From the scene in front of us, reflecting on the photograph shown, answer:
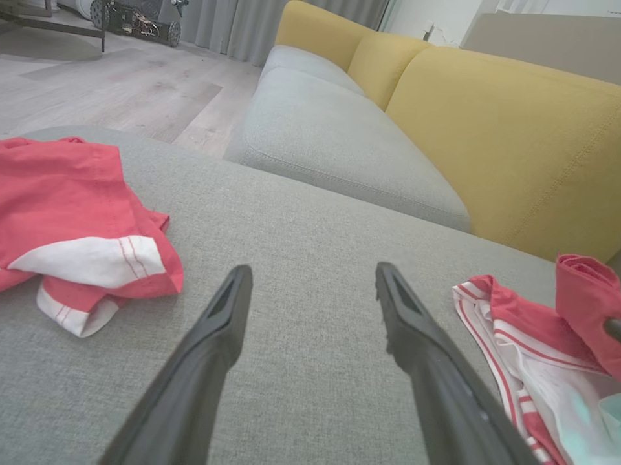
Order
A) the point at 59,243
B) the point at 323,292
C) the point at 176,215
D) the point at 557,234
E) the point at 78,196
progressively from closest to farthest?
the point at 59,243, the point at 78,196, the point at 323,292, the point at 176,215, the point at 557,234

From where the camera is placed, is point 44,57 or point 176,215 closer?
point 176,215

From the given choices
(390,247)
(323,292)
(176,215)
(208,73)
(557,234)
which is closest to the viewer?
(323,292)

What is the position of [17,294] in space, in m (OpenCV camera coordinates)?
(-0.174, 0.037, 0.180)

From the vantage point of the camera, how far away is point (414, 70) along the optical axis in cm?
136.8

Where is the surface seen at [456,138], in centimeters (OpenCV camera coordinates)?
(42.9, -27.7, 93.5)

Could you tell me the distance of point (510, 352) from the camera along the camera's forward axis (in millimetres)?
247

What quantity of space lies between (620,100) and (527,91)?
0.21 meters

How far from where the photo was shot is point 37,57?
154.7 centimetres

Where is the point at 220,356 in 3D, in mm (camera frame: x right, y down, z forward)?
(-22, 30, 75)

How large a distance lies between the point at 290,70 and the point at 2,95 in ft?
3.57

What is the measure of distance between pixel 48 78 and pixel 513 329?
1.90 meters

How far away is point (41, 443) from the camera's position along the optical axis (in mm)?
133

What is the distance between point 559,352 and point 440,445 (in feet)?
0.86

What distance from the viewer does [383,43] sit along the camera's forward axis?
1.84 metres

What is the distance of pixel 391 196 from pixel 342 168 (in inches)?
4.60

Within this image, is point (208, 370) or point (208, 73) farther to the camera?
point (208, 73)

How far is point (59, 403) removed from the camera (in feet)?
0.48

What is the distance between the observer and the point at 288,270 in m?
0.27

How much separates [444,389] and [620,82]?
120.1 cm

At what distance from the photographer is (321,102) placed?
98.6 centimetres

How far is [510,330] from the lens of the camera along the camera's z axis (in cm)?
25.4

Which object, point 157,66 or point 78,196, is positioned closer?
point 78,196
